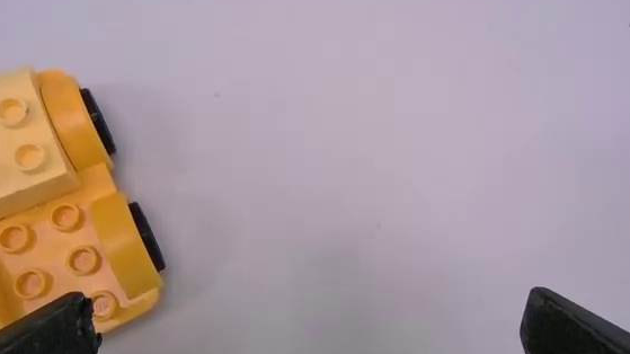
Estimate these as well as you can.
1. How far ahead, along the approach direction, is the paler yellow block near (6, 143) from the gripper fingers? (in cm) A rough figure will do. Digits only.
5
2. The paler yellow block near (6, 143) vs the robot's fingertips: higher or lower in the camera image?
Higher.
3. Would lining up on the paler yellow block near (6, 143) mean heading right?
No.
